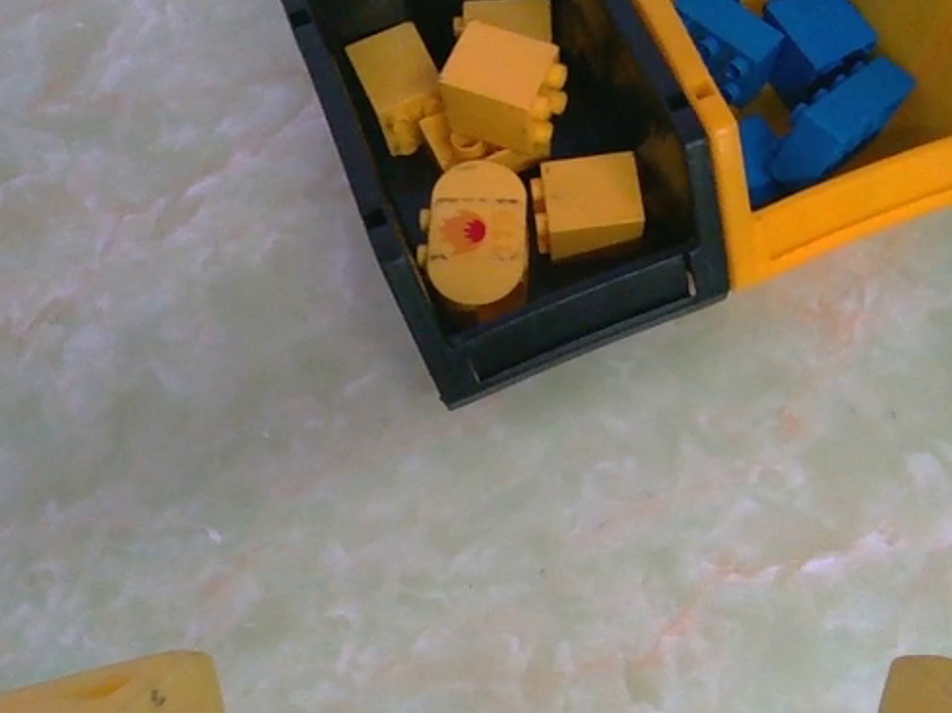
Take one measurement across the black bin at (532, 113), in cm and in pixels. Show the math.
Real span ≈ 11.7 cm
Edge pixels: (352, 183), (663, 64)
Span in pixels = √((663 - 352)² + (183 - 64)²) = 333 px
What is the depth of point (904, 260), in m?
0.33
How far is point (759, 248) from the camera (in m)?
0.29
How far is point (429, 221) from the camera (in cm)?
30.5
